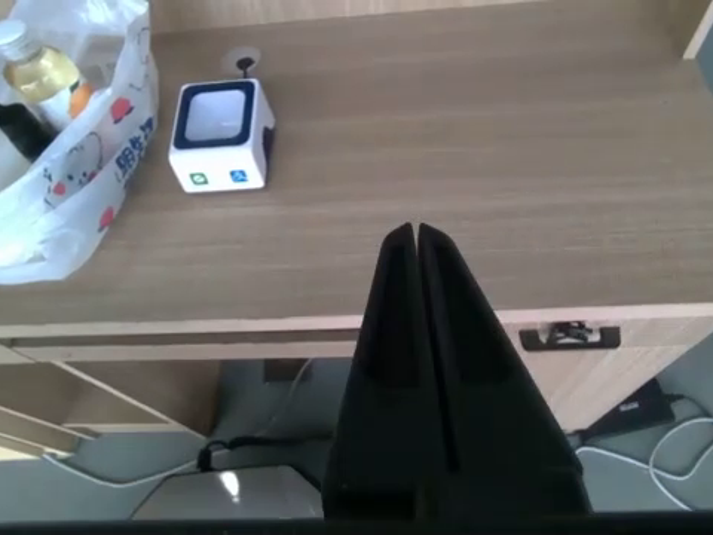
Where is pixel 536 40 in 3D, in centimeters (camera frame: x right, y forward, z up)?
(23.4, 61.8, 29.4)

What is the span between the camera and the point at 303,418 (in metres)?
1.075

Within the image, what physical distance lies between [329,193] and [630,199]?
308 millimetres

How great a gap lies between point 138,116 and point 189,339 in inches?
10.40

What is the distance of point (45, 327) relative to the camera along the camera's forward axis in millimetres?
482

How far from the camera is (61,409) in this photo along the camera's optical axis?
1.055 meters

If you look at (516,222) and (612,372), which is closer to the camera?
(516,222)

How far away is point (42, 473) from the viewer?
3.575 ft

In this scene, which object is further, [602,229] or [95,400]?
[95,400]

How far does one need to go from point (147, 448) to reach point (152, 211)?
758mm

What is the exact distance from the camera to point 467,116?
56.0 cm

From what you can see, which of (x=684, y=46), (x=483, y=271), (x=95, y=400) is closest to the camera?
(x=483, y=271)

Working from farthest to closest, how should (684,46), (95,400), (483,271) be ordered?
1. (95,400)
2. (684,46)
3. (483,271)

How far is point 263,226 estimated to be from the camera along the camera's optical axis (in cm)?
50.9

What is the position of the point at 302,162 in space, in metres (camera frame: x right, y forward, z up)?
(-0.061, 0.552, 0.119)

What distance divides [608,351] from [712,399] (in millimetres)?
695

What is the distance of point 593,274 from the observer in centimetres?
44.0

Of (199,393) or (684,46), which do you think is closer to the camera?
(684,46)

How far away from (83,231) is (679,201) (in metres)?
0.601

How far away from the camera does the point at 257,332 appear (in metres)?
0.521

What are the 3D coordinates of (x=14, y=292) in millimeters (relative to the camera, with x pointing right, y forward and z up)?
(-347, 501, -25)

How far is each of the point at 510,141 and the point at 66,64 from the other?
0.469 m

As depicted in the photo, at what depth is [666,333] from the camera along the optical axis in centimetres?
50.8
